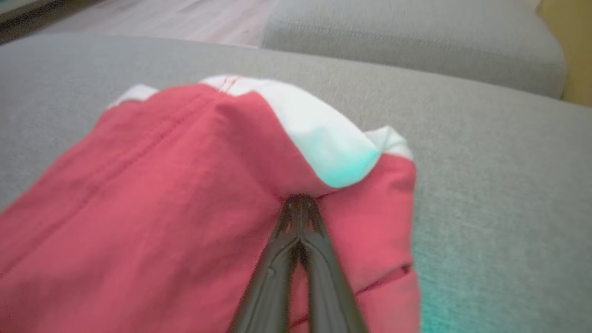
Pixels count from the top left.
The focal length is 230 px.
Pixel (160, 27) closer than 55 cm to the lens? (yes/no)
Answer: no
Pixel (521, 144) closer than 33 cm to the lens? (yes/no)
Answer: yes
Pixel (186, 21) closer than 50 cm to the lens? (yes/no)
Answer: no
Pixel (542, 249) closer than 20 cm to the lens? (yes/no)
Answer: yes
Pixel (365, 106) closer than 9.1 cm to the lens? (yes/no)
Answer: no
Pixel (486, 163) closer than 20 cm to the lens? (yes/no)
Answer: yes
